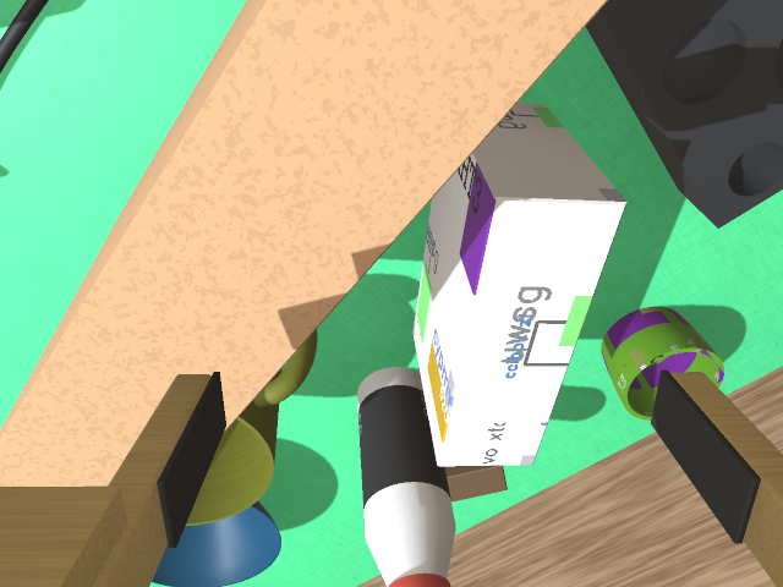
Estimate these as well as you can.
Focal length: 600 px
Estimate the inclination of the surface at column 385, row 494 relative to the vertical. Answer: 0 deg.
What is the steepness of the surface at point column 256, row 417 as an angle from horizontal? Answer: 90 deg.
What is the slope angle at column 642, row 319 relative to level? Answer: 83 deg.
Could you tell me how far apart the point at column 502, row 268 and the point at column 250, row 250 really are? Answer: 0.113 m.
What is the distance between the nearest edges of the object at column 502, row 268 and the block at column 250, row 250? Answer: 0.047 m.
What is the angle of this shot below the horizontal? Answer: 53 deg.
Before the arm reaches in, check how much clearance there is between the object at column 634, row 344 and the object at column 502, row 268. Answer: 0.068 m.
